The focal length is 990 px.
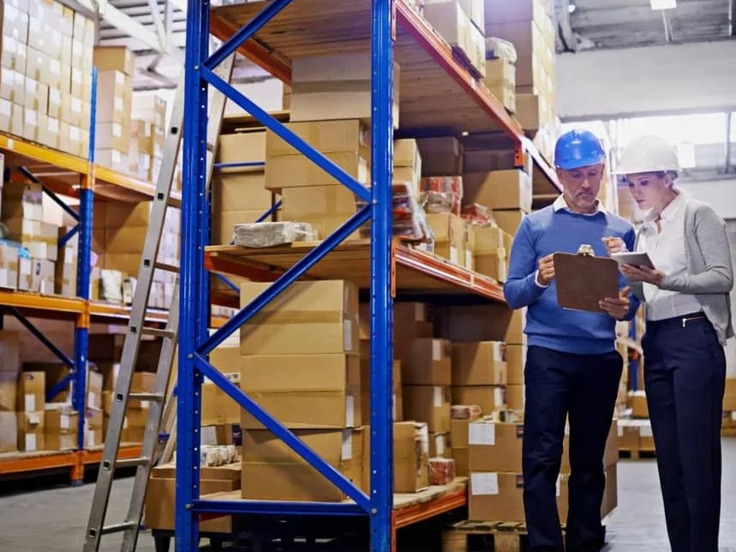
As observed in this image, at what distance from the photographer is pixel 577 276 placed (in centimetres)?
381

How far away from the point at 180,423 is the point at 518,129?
3.61 m

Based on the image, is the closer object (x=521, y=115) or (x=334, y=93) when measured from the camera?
(x=334, y=93)

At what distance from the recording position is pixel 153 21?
13.7 m

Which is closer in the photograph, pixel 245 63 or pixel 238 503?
pixel 238 503

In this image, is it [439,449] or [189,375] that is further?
[439,449]

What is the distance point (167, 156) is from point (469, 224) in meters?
2.23

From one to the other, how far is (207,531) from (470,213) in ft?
9.21

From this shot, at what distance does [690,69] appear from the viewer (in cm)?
1431

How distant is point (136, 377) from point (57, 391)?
0.79 m

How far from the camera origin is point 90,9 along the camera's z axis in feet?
42.8

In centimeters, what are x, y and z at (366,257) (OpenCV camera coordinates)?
(-1, -9, 475)

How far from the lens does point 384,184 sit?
4.49 m

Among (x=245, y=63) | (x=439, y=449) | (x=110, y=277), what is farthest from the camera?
(x=245, y=63)

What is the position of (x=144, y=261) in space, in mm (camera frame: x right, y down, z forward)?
(-1151, -77, 5186)

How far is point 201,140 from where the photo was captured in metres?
4.88

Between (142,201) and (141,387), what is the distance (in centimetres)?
207

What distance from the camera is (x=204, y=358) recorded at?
471cm

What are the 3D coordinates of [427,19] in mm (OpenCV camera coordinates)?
(357, -1522, 5868)

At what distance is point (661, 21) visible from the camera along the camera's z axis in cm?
1435

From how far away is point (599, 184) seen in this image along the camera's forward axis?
4467 millimetres

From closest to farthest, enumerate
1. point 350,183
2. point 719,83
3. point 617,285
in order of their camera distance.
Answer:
point 617,285
point 350,183
point 719,83

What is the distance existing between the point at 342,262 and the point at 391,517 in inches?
51.0
